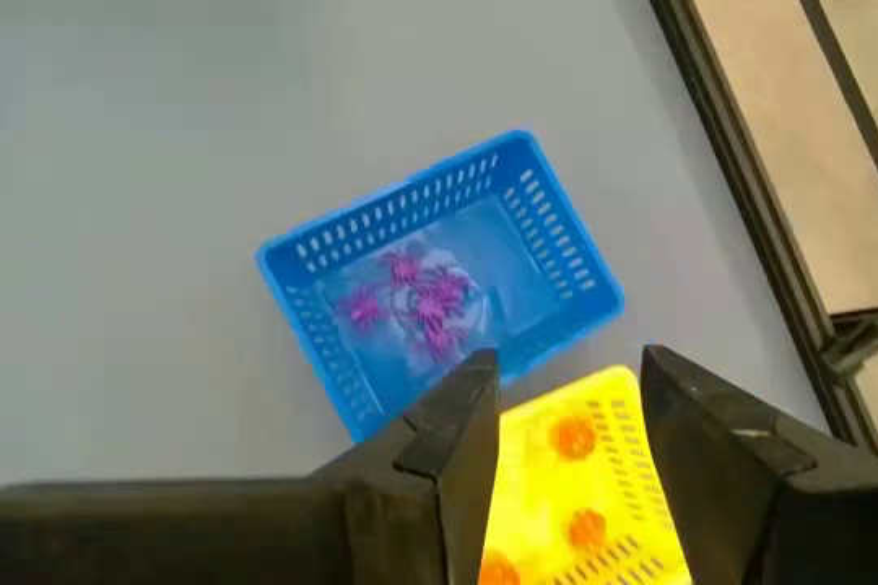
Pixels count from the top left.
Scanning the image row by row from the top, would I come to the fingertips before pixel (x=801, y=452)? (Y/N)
Y
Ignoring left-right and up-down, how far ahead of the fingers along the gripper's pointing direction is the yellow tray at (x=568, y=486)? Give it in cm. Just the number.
15.2
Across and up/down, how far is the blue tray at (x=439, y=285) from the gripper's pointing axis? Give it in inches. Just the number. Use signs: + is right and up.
-2.2, -2.0
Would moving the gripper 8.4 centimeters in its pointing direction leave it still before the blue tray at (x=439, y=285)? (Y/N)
Y
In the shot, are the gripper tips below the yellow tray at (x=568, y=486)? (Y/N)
N
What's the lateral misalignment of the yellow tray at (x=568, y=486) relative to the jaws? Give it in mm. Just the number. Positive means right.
20
